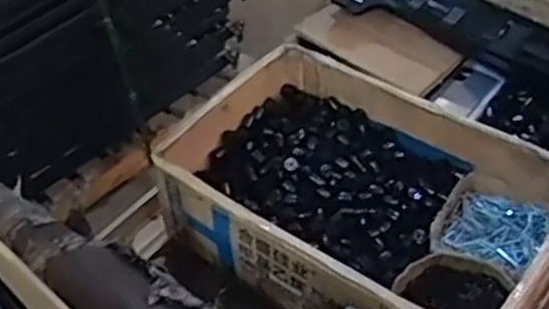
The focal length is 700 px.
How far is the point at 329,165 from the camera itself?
115.2 cm

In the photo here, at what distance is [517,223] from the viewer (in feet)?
3.488

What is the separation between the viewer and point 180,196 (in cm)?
100.4

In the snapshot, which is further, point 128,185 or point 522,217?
point 128,185

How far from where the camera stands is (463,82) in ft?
4.364

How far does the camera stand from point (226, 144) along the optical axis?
115.7 centimetres

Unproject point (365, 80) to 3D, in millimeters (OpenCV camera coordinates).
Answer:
(147, -122, 1150)

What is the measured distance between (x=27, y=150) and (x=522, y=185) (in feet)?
5.168

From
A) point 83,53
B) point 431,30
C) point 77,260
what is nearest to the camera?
point 77,260

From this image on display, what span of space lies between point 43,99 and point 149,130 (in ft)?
1.156

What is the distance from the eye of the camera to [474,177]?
1103 mm

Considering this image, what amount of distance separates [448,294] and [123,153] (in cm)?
132.3

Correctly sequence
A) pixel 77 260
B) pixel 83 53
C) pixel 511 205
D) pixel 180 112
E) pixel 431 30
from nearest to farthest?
pixel 77 260 → pixel 511 205 → pixel 431 30 → pixel 83 53 → pixel 180 112

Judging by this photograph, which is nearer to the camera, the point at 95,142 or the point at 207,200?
the point at 207,200

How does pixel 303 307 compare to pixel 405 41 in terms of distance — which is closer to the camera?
pixel 303 307

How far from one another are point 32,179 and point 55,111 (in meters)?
0.221

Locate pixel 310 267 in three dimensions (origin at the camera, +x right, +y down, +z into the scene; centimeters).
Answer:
(4.6, 14.5, 90.4)

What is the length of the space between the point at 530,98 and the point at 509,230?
30.0 cm

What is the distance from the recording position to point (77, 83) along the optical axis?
2017mm

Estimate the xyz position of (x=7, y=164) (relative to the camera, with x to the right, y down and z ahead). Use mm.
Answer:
(-835, 32, 2142)

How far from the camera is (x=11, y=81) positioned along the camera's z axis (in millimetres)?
2059

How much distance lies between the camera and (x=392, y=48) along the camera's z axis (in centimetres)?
131.9

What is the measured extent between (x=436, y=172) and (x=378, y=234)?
5.73 inches
